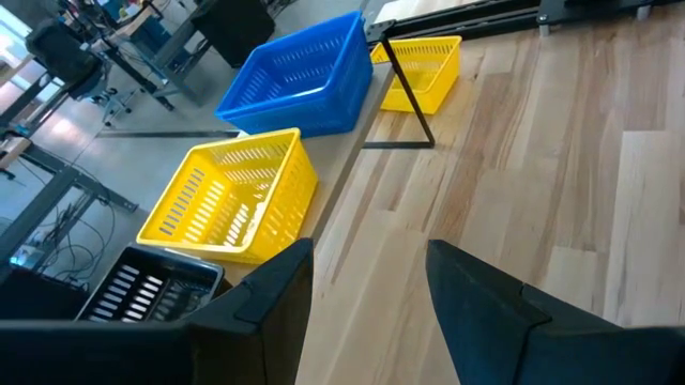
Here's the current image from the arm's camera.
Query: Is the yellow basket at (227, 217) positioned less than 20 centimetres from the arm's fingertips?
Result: Nope.
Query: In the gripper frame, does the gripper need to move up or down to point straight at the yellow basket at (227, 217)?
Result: Down.
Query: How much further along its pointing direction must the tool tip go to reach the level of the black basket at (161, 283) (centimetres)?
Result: 20.0 centimetres.
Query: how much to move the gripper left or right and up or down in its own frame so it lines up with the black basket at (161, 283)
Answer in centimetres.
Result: 19.8 centimetres to the left, then 14.8 centimetres down.
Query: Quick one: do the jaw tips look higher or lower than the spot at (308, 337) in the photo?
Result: Higher.
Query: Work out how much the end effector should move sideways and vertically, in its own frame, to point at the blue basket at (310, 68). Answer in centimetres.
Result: 5.2 centimetres to the left, then 5.7 centimetres up.
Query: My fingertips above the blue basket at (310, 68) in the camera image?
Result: Nope.
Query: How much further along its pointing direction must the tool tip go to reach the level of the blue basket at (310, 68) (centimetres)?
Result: 33.7 centimetres.
